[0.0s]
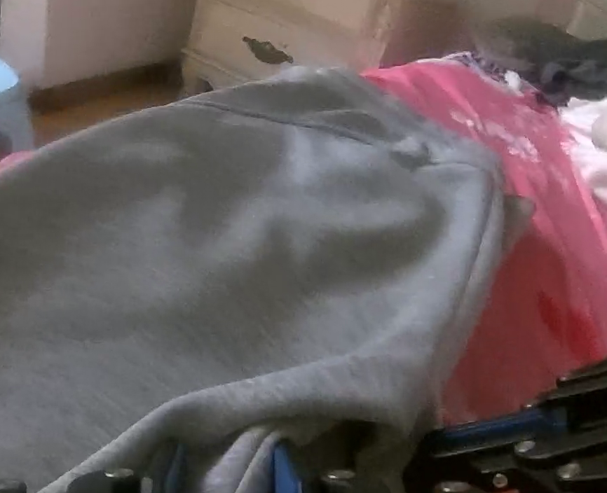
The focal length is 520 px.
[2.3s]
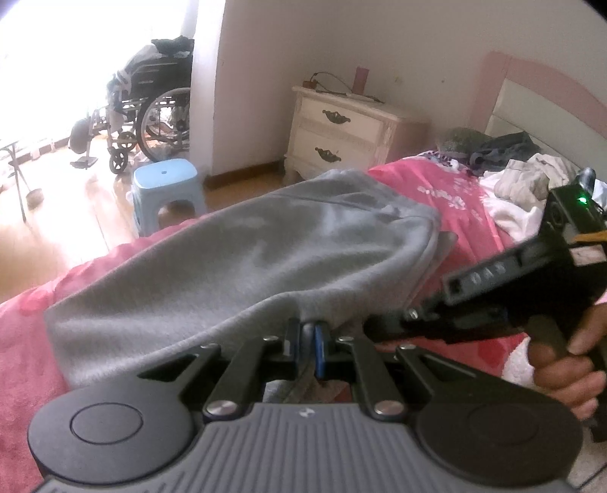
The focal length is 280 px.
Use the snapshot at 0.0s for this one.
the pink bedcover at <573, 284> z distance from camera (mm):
396
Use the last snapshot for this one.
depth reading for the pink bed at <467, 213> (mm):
539
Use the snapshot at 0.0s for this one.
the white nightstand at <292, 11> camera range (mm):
1129
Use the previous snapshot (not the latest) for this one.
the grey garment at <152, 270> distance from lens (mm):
227
